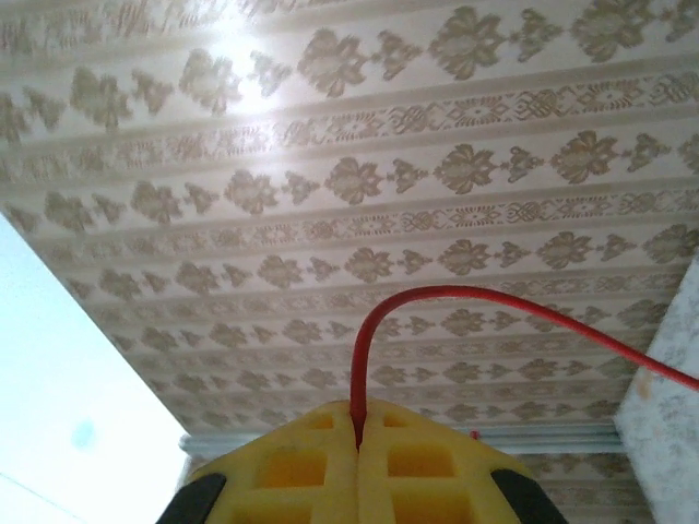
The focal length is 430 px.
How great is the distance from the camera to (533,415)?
86.4 cm

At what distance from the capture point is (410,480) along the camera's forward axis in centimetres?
6.1

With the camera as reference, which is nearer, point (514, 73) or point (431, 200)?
point (514, 73)

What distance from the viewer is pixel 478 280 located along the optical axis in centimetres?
62.6

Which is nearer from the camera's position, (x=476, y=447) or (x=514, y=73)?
(x=476, y=447)

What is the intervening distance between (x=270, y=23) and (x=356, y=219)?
25.1 cm

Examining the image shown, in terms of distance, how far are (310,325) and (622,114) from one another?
522mm

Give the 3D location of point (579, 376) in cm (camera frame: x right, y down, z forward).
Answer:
(41.0, 20.7, 76.6)

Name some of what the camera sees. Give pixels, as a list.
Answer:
- red cable (458, 292)

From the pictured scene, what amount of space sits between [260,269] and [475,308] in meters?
0.337

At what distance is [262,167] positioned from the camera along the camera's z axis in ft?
1.722

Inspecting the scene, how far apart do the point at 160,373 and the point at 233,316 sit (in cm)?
26.0

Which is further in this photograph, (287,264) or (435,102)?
(287,264)

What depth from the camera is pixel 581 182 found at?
0.508 m

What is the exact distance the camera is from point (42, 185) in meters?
0.562

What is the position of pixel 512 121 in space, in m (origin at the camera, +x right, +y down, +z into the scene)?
(0.176, -0.154, 0.465)

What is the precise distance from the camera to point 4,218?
60.6 centimetres

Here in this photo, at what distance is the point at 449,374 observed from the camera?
0.790 meters
